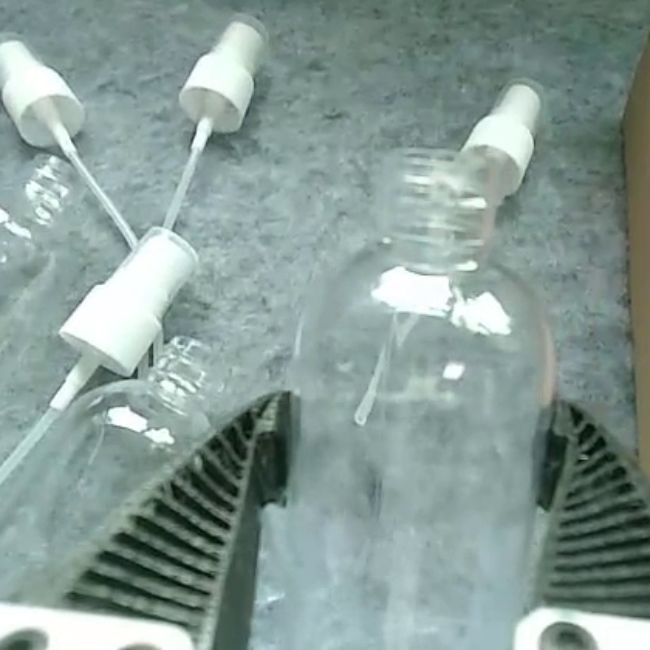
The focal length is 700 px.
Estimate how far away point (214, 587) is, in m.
0.083
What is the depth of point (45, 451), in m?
0.195
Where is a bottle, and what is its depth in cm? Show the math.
Pixel: (423, 362)
Endpoints: (298, 395), (549, 403)
Size in pixels = √((549 − 298)² + (403 − 395)²) = 251 px
Actual size ≈ 4.1 cm
Distance from the camera = focal length × actual size / size in pixels = 700 × 4.1 / 251 = 11.4 cm
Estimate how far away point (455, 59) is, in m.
0.281
